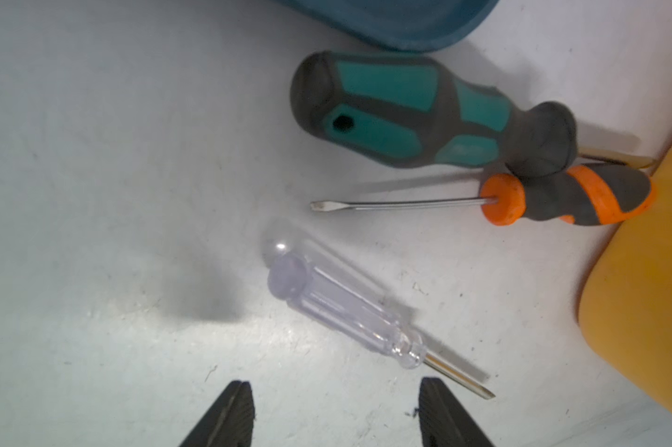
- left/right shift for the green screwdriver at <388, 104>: 1.5cm to the right.
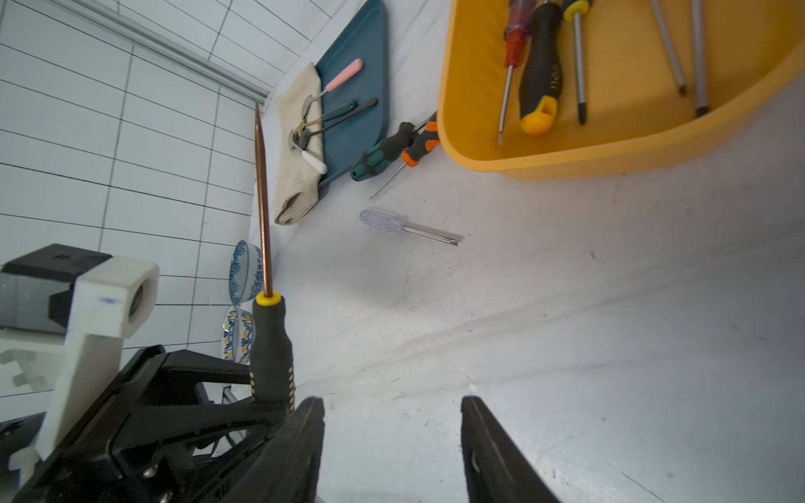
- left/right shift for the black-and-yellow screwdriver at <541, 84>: 10.0cm to the right.
